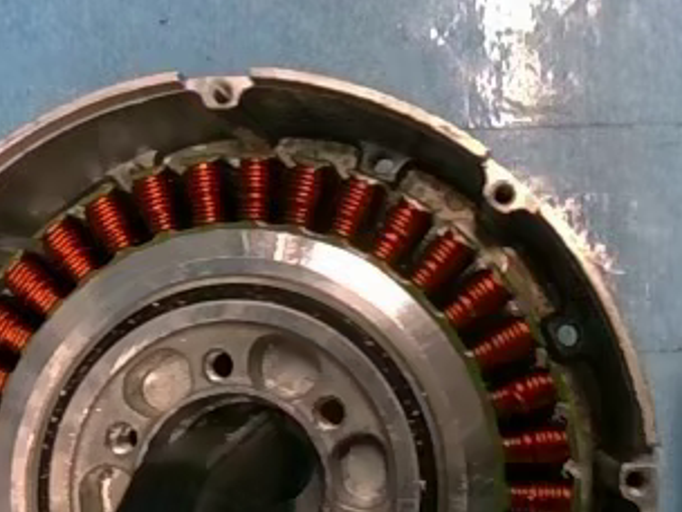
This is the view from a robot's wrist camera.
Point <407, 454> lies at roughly 10.3 cm from the camera.
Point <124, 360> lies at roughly 10.9 cm from the camera.
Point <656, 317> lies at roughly 12.3 cm from the camera.
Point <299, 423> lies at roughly 10.6 cm from the camera.
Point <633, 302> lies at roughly 12.3 cm from the camera.
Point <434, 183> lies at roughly 11.1 cm from the camera.
